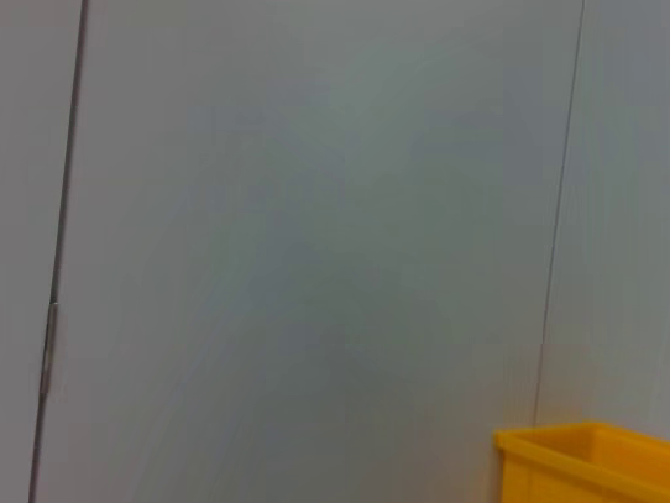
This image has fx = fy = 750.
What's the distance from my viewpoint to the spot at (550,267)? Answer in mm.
The spot at (550,267) sits about 627 millimeters away.
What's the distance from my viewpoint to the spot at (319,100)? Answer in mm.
The spot at (319,100) sits about 479 millimeters away.
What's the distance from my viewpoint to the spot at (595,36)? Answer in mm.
The spot at (595,36) sits about 636 millimeters away.
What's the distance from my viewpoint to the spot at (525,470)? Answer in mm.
The spot at (525,470) sits about 574 millimeters away.
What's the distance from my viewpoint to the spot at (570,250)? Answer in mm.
The spot at (570,250) sits about 642 millimeters away.
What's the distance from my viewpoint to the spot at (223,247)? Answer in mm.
The spot at (223,247) sits about 449 millimeters away.
